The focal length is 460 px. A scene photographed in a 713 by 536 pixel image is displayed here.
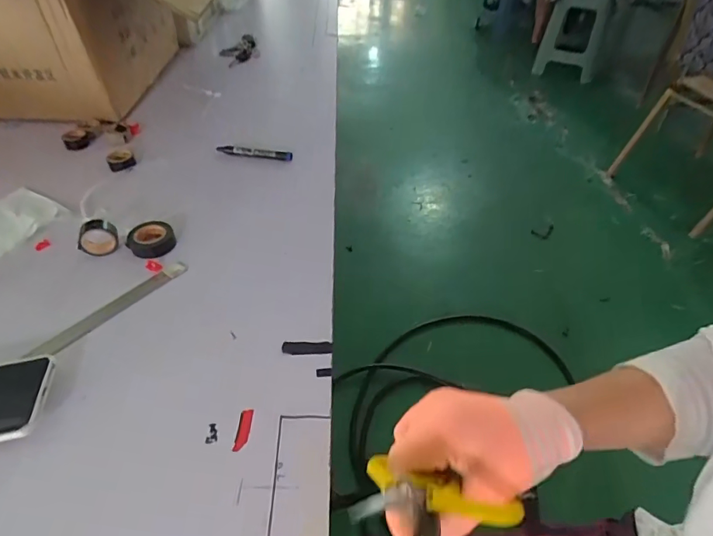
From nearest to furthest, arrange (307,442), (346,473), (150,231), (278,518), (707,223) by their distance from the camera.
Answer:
(278,518) → (307,442) → (150,231) → (346,473) → (707,223)

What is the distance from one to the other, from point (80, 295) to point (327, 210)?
0.450 metres

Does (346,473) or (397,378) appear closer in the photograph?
(346,473)

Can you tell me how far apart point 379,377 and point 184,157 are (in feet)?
2.443

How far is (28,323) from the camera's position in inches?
19.14

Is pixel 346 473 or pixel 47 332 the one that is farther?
pixel 346 473

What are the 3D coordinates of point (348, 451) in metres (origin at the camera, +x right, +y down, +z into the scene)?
(-0.019, 0.406, 1.018)

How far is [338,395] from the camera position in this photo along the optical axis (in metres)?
1.151

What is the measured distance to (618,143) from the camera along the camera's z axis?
2153 mm

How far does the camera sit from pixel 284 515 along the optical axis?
1.154 ft

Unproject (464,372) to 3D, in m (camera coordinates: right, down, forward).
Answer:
(0.296, 0.285, 1.254)

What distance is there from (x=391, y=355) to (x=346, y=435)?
28.8 centimetres

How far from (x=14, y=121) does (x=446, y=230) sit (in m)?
1.417

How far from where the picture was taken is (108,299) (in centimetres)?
49.9

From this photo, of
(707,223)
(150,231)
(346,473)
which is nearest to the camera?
(150,231)

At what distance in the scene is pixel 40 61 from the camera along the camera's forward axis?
747mm

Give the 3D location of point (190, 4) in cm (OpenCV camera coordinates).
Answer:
(-36.0, -56.9, 99.3)

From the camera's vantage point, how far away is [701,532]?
292 millimetres

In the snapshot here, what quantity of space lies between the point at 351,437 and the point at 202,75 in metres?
0.971

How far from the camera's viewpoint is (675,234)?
185.3 centimetres

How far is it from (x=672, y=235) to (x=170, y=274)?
199.3cm

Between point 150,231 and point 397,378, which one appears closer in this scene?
point 150,231

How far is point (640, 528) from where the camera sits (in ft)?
1.466
